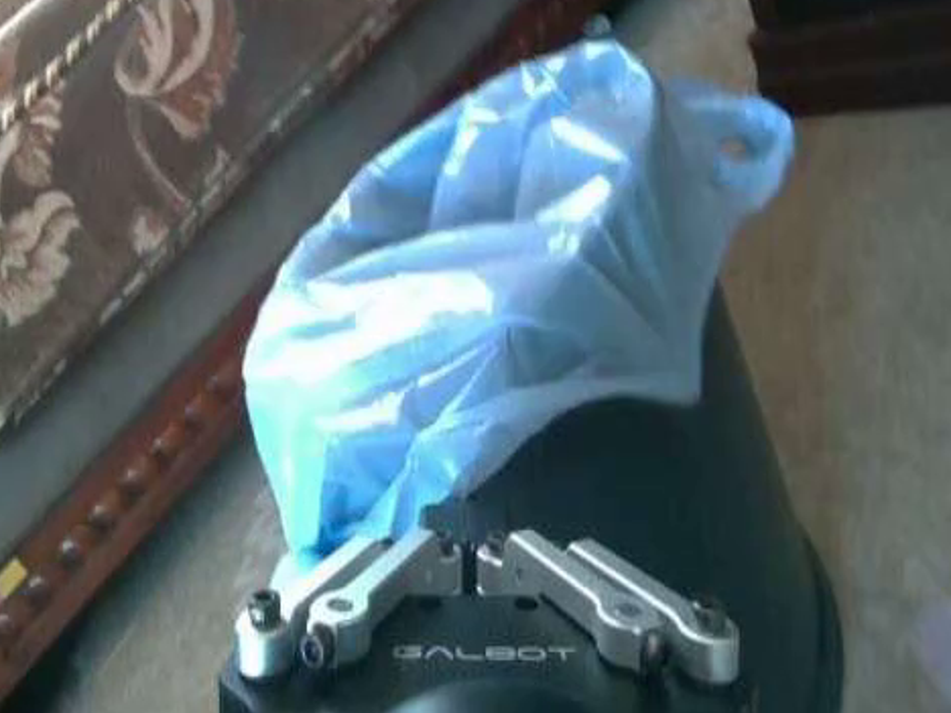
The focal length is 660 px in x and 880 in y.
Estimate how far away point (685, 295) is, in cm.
25.4
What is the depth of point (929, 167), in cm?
54.4
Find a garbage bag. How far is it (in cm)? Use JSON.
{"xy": [513, 269], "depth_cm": 23.9}
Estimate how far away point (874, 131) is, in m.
0.611
